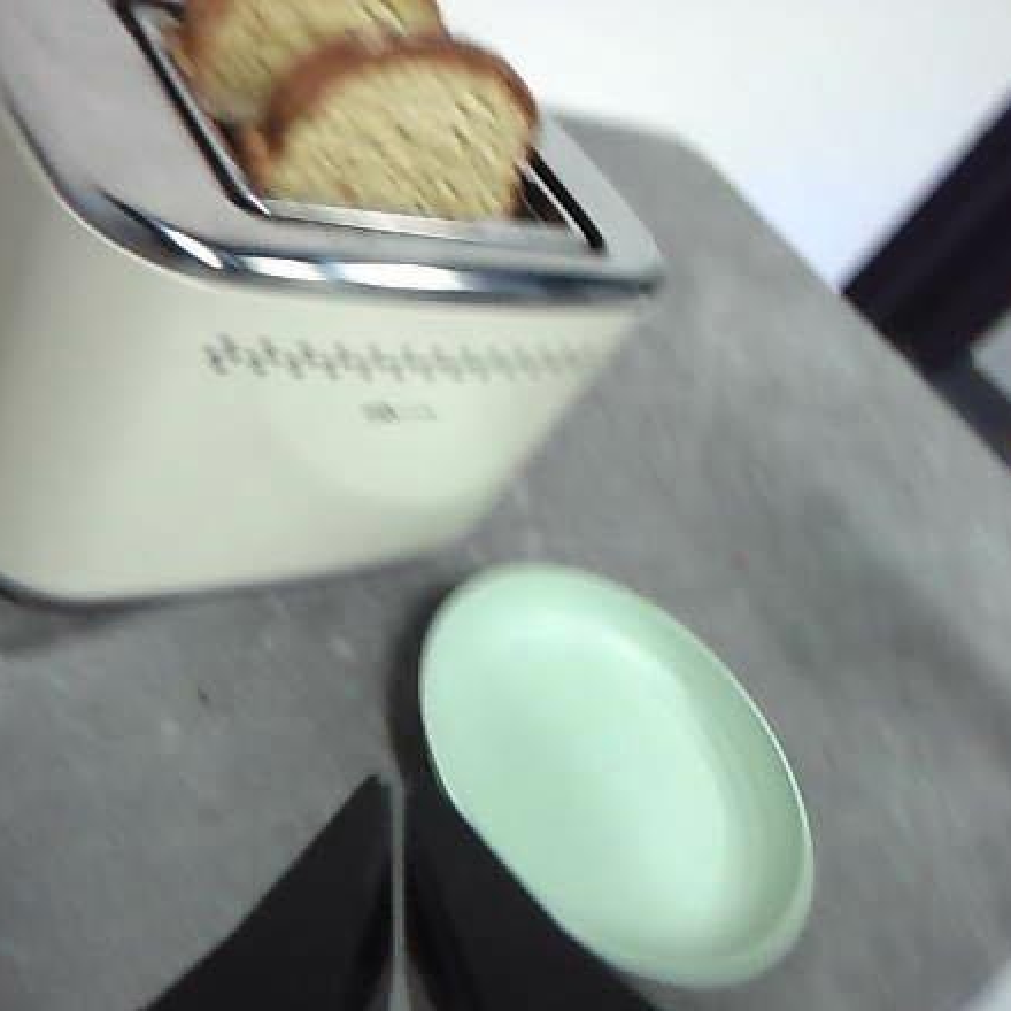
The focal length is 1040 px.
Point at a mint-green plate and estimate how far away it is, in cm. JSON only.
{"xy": [607, 757], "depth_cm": 49.1}
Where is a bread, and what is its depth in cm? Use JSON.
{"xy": [405, 125], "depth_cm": 33.6}
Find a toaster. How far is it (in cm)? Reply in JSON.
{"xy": [180, 380], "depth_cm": 31.2}
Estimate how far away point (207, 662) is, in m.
0.422
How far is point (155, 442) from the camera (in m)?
0.330
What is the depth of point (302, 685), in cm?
43.6
